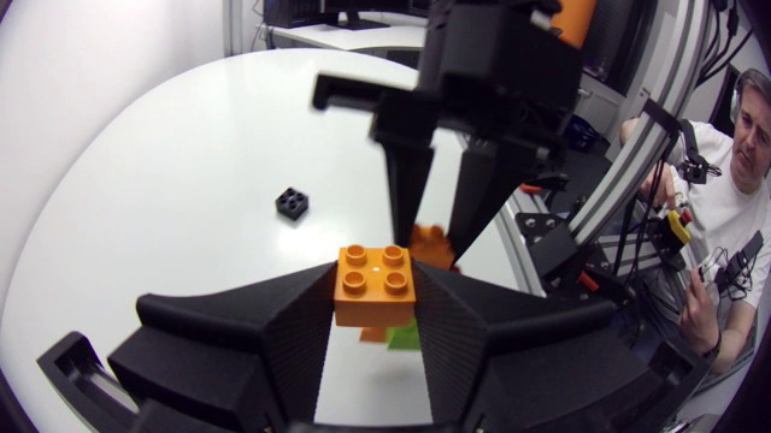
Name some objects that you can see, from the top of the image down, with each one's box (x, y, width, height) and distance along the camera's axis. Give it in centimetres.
1. black toy brick: [276, 188, 32, 32]; 32.5 cm
2. green toy brick: [387, 318, 33, 32]; 14.8 cm

